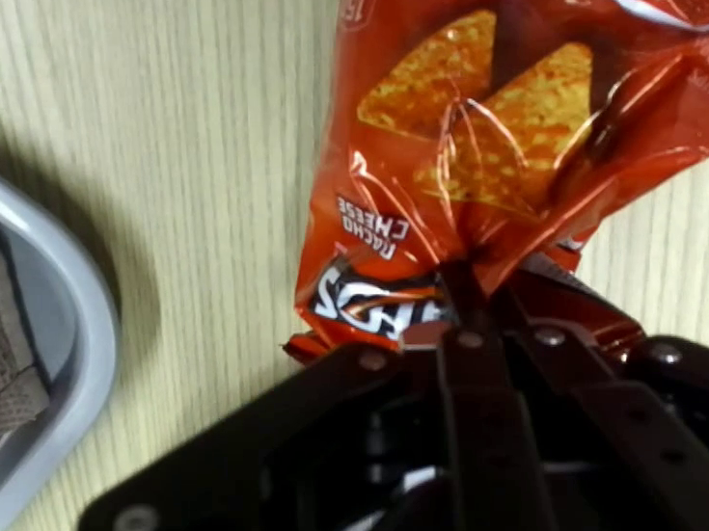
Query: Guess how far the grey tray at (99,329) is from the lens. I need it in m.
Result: around 0.235 metres
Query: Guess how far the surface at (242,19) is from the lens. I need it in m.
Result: around 0.211 metres
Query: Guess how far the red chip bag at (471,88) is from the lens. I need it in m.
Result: around 0.144 metres
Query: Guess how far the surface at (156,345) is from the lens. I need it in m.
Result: around 0.257 metres
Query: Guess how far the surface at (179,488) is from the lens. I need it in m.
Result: around 0.092 metres
